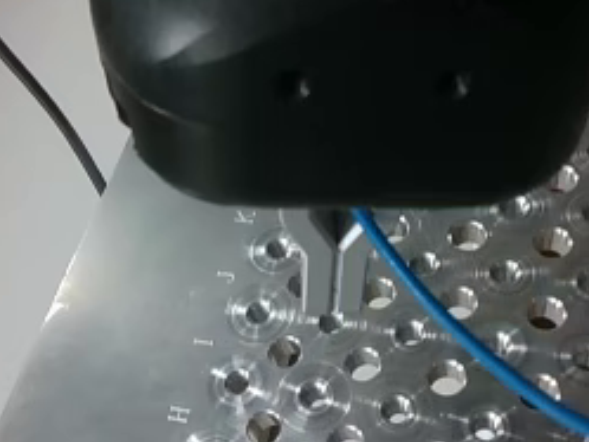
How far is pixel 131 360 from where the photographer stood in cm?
18.9

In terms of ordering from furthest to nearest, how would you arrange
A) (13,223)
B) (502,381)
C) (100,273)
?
(13,223), (100,273), (502,381)

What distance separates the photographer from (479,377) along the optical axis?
0.553 ft

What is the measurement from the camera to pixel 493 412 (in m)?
0.163

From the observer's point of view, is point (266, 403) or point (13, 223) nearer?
point (266, 403)

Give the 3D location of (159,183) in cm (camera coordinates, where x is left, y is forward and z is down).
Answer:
(4.2, 22.2, -1.2)

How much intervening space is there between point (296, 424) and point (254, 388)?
1.5 cm

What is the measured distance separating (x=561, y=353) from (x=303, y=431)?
6.3cm

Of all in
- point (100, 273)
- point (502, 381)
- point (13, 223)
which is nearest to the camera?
point (502, 381)

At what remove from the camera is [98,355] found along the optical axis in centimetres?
19.2

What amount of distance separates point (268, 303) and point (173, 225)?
4.1 centimetres

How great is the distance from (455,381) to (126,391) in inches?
3.28

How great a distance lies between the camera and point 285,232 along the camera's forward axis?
20.3 cm

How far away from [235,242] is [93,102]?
43.62 inches

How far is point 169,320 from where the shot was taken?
0.194 meters

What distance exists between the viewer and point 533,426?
6.29 inches

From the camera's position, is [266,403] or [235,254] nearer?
[266,403]

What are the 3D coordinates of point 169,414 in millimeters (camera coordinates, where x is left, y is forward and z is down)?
(32, 178, 49)

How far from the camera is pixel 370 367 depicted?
17.6 cm

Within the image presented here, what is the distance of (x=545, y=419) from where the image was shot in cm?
16.0

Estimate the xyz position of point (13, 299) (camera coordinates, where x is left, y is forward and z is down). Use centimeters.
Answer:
(42.9, 108.5, 11.9)

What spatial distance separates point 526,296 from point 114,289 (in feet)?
0.365

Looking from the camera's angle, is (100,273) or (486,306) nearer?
(486,306)
